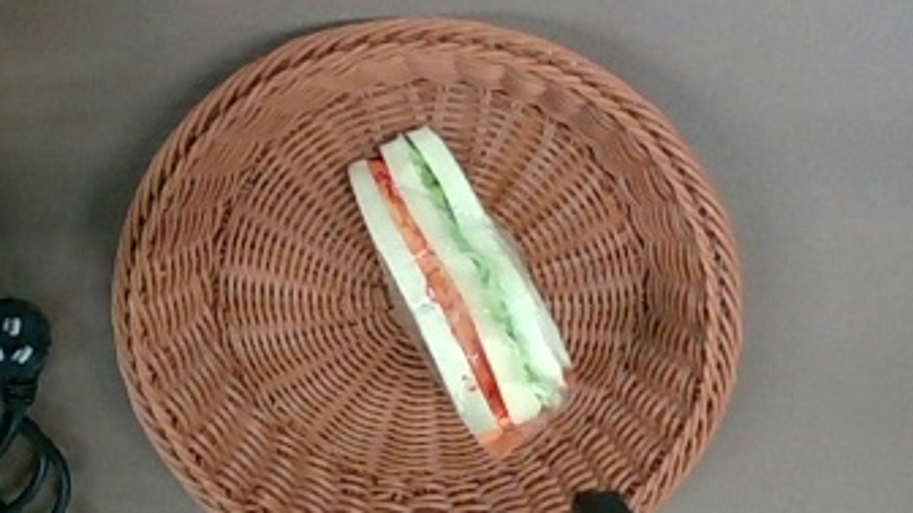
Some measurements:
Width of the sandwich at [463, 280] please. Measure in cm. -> 5.1 cm
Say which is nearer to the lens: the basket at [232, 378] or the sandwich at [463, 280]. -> The sandwich
